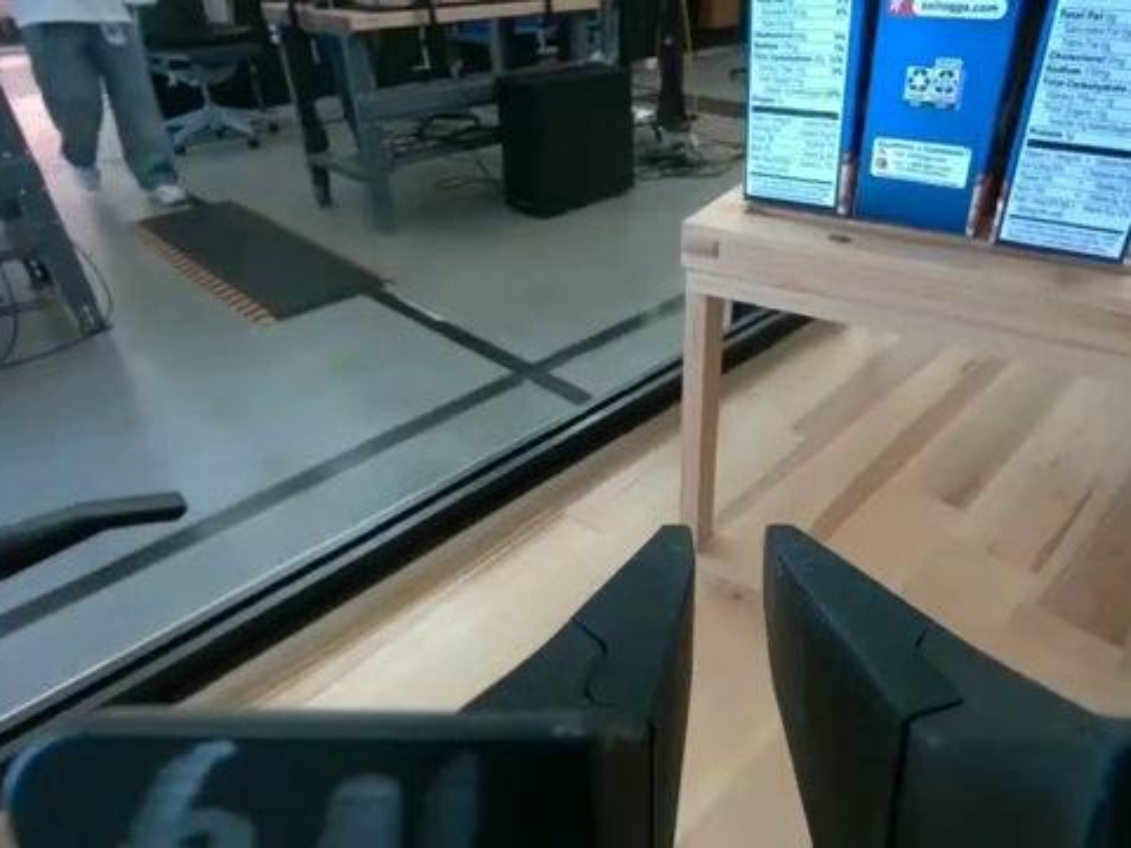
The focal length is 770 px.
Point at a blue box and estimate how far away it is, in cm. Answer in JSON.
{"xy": [799, 67], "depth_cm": 25.6}
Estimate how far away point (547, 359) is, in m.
2.352
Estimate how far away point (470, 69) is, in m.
3.845
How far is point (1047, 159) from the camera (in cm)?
23.2
